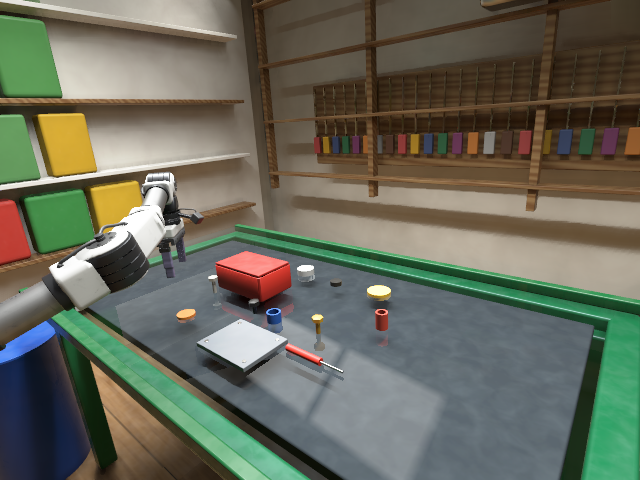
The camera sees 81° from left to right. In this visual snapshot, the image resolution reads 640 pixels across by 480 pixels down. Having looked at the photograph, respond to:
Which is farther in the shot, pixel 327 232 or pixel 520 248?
pixel 327 232

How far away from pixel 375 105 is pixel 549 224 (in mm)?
1583

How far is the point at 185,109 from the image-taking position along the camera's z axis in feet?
10.846

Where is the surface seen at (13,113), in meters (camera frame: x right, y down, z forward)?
(-1.978, -0.816, 2.407)

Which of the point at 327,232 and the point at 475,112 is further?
the point at 327,232

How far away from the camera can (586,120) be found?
2.225 m

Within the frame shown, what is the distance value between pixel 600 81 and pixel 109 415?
3.213 meters

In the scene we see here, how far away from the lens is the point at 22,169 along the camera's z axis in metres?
2.374

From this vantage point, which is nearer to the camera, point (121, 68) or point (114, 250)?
point (114, 250)

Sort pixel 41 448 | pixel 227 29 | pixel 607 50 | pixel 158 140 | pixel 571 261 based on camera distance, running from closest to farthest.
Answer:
pixel 41 448, pixel 607 50, pixel 571 261, pixel 158 140, pixel 227 29

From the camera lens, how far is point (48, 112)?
8.360 feet

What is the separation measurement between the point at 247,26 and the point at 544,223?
3454 mm

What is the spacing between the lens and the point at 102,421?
1.525 meters

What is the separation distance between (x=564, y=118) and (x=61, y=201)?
3.324m

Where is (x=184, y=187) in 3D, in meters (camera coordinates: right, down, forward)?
(-1.238, -0.480, 3.409)

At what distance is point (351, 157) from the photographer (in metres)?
3.355

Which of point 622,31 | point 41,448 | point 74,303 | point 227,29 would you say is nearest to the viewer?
point 74,303

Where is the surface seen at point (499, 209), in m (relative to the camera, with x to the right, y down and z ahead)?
(1.410, -0.240, 2.930)

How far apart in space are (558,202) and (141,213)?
2827 mm

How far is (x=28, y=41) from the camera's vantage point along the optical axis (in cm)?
230.5

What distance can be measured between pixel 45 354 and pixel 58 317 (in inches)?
18.19

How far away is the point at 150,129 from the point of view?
309.5 cm

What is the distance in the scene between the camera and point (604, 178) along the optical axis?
8.072 ft
